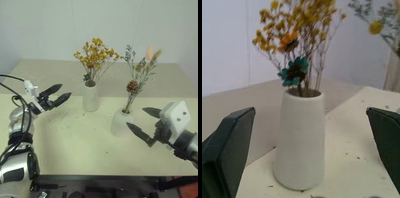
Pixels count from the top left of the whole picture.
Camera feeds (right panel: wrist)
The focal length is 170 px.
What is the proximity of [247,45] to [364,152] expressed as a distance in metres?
0.549

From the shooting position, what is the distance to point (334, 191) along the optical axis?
249 mm

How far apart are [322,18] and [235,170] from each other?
19.6cm

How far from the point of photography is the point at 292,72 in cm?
20.5

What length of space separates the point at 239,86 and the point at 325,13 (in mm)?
535

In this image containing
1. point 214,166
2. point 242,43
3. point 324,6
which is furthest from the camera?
point 242,43

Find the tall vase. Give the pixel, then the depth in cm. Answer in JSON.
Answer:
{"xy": [300, 140], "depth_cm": 21.2}

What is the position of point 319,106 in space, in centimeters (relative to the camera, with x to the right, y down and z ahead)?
(2.2, 0.9, 20.9)

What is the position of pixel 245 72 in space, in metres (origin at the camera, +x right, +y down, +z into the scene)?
(-0.222, -0.105, 0.671)

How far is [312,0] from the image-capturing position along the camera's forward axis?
197mm

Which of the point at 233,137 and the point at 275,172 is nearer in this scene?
the point at 233,137

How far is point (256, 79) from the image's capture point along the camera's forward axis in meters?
0.733

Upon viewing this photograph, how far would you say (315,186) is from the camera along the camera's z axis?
24.3 cm

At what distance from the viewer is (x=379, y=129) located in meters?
0.091

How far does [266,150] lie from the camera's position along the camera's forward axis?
32.4cm

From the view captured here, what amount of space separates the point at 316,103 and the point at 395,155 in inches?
5.23

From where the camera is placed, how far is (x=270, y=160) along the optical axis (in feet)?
0.973
